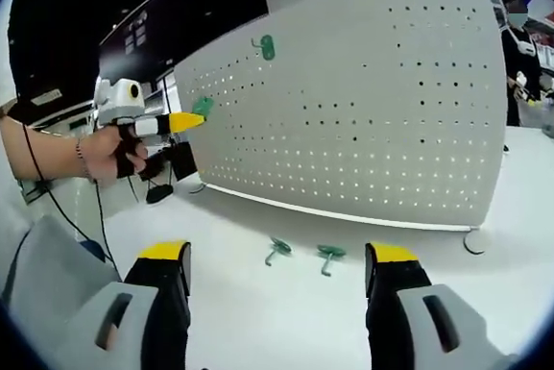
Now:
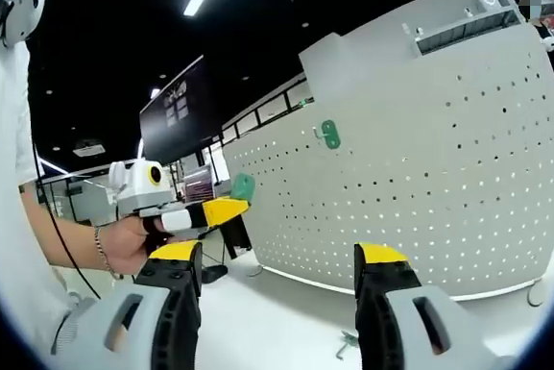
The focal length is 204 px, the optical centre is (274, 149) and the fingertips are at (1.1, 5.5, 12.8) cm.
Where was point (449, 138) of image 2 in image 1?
[392, 56]
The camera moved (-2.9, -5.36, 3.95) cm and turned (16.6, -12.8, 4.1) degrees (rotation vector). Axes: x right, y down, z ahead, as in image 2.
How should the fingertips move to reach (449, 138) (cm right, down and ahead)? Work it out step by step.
Match in image 1: (392, 56)
Lens distortion: too large to triangulate
Estimated depth ≈ 17.7 cm
Right of the camera ≈ 21.0 cm
Down from the camera ≈ -1.3 cm
Offset = (right, down, depth) - fingertips = (21.0, -1.3, 17.7) - (1.1, 5.5, 12.8) = (19.9, -6.8, 4.9) cm
Between the fingers? no
